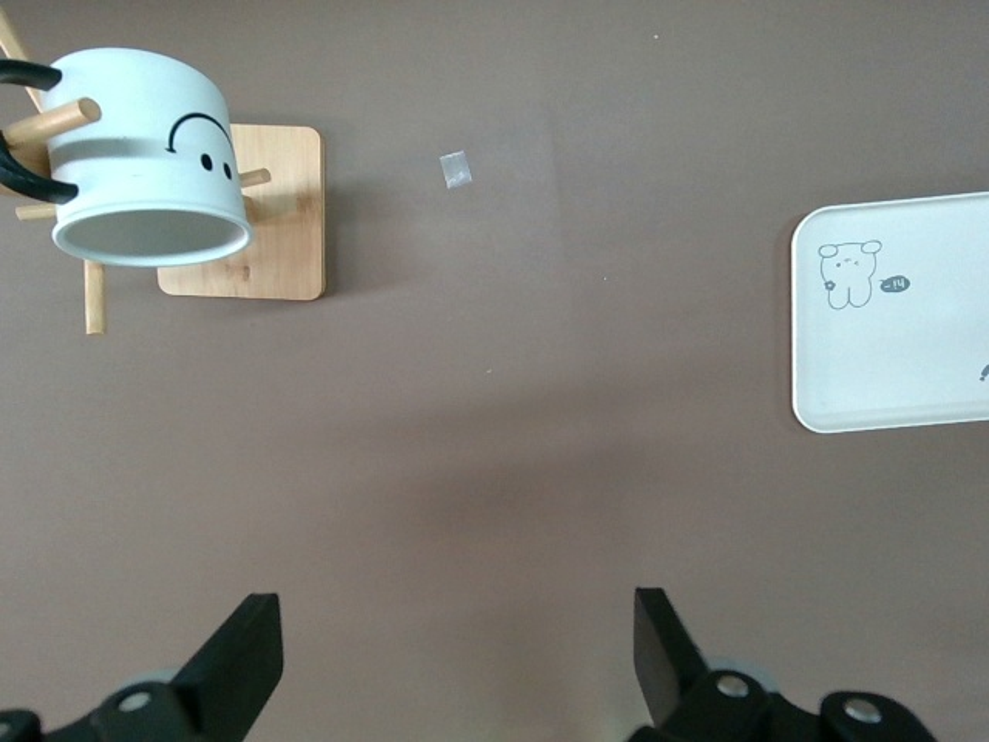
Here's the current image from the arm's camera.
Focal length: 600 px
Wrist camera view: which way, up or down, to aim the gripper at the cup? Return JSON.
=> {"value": "up"}
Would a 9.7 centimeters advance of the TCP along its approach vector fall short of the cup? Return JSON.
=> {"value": true}
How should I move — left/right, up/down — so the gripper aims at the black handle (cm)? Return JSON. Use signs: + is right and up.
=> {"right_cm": -19.7, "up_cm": 14.0}
